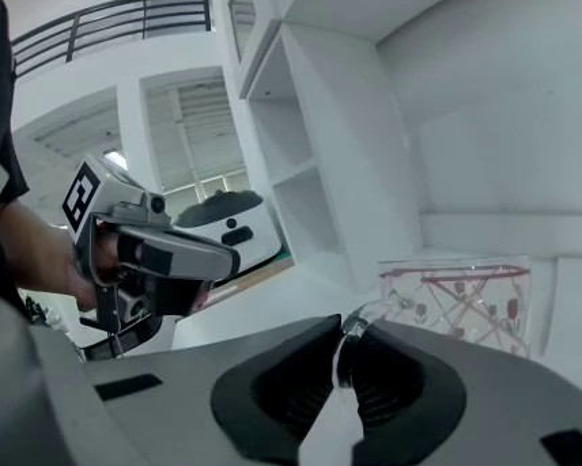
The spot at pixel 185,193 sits 530.7 centimetres from the camera.
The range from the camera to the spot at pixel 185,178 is 484.7 centimetres.
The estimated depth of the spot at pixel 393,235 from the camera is 37.3 centimetres.
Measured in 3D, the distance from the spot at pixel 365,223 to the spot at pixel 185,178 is 539.1 centimetres.
